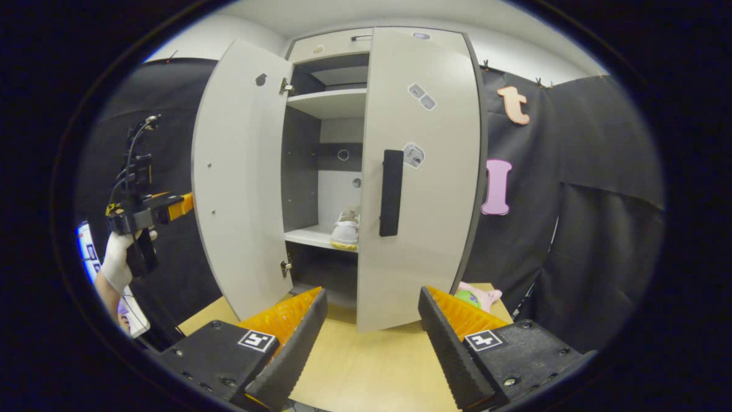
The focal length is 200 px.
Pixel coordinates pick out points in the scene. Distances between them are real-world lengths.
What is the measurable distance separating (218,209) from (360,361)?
0.553 m

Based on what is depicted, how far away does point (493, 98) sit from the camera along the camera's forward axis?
29.25 inches

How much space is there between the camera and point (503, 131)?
0.774 m

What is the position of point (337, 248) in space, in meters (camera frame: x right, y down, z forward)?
(-0.073, 0.122, 0.486)

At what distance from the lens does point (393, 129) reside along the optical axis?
0.291 m

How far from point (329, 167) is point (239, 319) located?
66.6cm

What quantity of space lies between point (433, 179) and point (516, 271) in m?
1.070

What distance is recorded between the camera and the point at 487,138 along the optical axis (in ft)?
1.142

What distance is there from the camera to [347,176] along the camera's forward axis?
0.749 m

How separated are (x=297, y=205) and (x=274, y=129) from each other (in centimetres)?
30.4

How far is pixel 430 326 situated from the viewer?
103 millimetres

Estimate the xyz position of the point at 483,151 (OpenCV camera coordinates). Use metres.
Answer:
(0.252, -0.136, 0.356)

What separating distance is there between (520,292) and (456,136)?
4.157 feet

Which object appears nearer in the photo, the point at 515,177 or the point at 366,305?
the point at 366,305

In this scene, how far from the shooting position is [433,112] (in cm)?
30.5

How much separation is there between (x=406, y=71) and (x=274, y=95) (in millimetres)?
339

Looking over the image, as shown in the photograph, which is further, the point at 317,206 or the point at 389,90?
the point at 317,206

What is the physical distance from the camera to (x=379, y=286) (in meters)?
0.352

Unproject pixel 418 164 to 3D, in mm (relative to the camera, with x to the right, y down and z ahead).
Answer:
(88, -80, 319)

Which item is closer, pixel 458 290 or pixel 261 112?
pixel 261 112

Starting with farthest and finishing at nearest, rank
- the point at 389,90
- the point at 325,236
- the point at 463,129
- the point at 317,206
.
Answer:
the point at 317,206, the point at 325,236, the point at 463,129, the point at 389,90

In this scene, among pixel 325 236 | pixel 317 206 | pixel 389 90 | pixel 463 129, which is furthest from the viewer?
pixel 317 206

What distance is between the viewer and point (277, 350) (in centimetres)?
6.1
